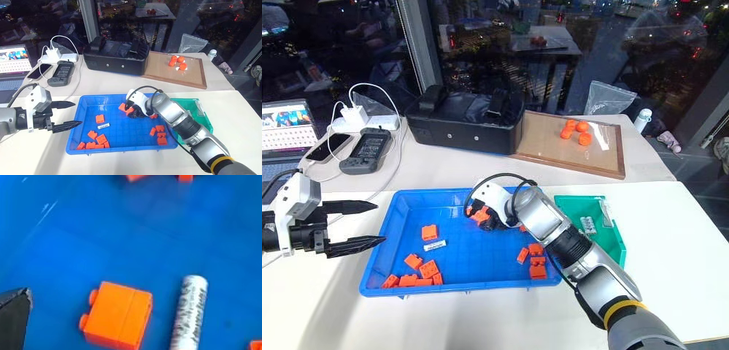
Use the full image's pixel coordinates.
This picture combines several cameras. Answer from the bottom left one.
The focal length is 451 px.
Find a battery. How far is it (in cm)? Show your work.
Pixel: (186, 317)
Opposite edges: (175, 316), (202, 320)
Size in pixels = √((202 − 175)² + (320 − 316)²) = 27 px
True size ≈ 1.4 cm
Depth = focal length × true size / size in pixels = 451 × 1.4 / 27 = 23.4 cm
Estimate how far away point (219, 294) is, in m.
0.242
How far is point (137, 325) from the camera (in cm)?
21.7
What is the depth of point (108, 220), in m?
0.269
